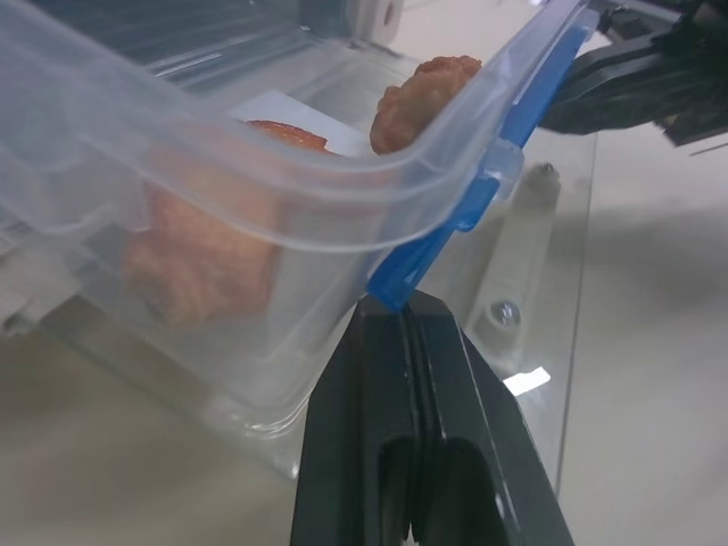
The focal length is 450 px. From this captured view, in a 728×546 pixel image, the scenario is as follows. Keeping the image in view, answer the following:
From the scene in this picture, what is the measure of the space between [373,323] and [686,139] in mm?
215

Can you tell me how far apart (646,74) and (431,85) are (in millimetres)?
89

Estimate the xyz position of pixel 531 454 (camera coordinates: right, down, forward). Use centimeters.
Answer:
(2.2, 2.4, 5.9)

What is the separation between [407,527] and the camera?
6.5cm

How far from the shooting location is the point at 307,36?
0.25m

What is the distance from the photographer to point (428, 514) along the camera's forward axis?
0.207ft

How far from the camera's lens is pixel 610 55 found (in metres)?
0.18

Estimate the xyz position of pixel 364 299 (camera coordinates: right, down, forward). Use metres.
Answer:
(0.000, 0.004, 0.079)

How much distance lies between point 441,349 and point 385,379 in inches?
0.42

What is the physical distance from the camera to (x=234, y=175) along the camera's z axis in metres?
0.08

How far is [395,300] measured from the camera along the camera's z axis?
3.09 inches

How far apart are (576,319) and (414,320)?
135 millimetres

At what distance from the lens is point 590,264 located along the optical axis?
0.21 m

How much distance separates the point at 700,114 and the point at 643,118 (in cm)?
2.3

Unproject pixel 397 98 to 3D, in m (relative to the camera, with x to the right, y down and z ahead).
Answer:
(0.013, -0.069, 0.175)

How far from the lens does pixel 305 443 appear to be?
6.0 centimetres

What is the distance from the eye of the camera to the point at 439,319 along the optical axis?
75 mm

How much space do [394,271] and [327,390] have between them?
26mm
